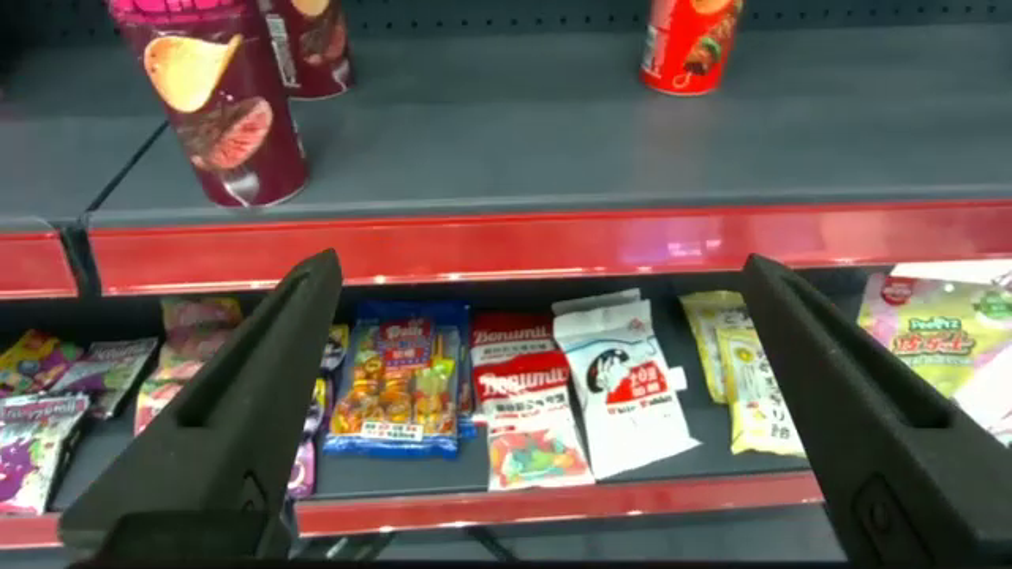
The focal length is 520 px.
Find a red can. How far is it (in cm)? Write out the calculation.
Position in the image: (690, 30)
Endpoints: (647, 38), (729, 50)
Span in pixels = sqrt((729 - 647)**2 + (50 - 38)**2) = 83 px
Actual span ~ 6.4 cm
Distance from the camera = focal length * actual span / span in pixels = 520 * 6.4 / 83 = 40.1 cm
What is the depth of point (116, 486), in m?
0.067
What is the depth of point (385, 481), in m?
0.619
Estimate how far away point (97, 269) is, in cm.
31.5
